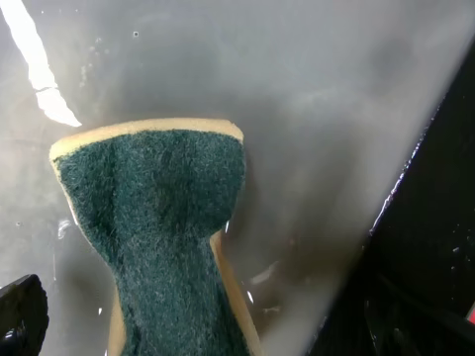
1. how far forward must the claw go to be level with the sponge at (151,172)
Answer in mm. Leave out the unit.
10
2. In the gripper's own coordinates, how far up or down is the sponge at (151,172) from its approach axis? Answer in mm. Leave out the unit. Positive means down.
-34
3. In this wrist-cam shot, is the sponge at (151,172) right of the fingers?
no
